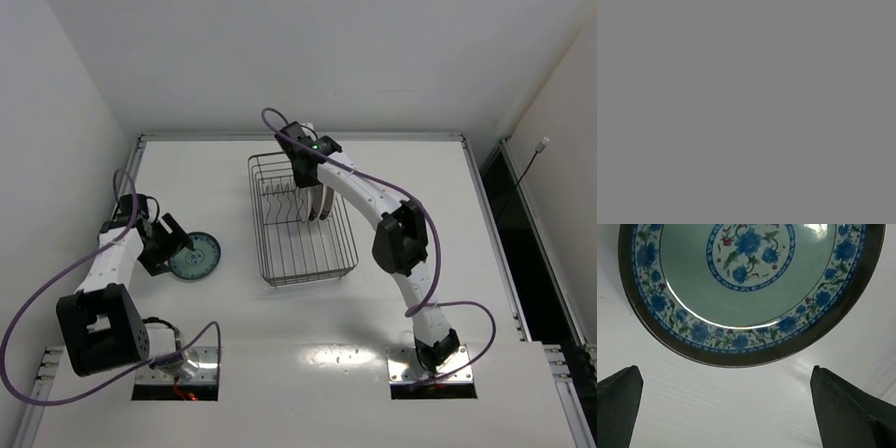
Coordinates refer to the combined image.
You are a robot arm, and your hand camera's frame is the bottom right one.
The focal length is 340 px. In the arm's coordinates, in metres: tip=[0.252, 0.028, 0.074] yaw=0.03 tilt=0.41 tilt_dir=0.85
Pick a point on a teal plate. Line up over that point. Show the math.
Teal plate: pixel (751, 240)
Where the gripper would land: (695, 302)
Error right in the image ≈ 0.035 m
Error up in the image ≈ 0.034 m
Image right, in the arm's axes = (cos(yaw), sin(yaw)) = (cos(0.03), sin(0.03)) = (1.000, 0.030)
Image up, in the arm's axes = (-sin(yaw), cos(yaw)) = (-0.030, 1.000)
Move = error right * image right + error up * image up = 0.035 * (1.000, 0.030) + 0.034 * (-0.030, 1.000) = (0.034, 0.035) m
Goal = tip + move = (0.252, 0.028) + (0.034, 0.035) = (0.286, 0.063) m
Length of the move = sqrt(0.034^2 + 0.035^2) = 0.049 m
Lined up already (within 0.02 m)? 0.049 >= 0.02, so no
